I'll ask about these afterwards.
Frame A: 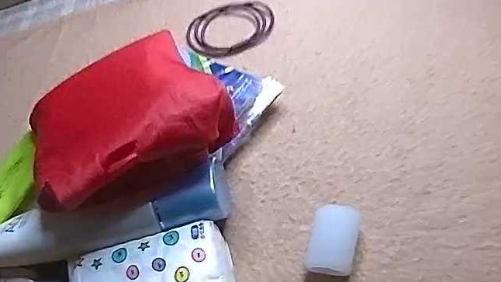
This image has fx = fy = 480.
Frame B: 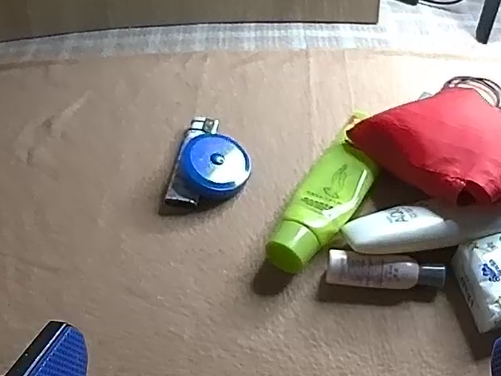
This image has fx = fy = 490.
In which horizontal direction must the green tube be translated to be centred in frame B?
Left
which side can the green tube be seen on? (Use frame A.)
Left
